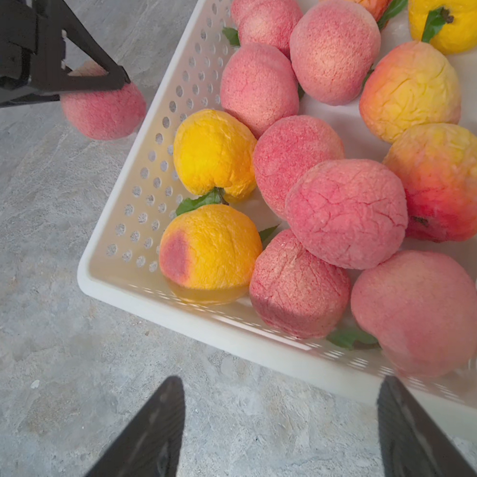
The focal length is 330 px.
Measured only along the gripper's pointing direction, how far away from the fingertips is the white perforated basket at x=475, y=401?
3.1 cm in the pointing direction.
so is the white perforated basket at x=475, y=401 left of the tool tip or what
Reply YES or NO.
NO.
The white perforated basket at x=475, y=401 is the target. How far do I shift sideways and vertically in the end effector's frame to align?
Move 8.7 cm right and 5.1 cm down.
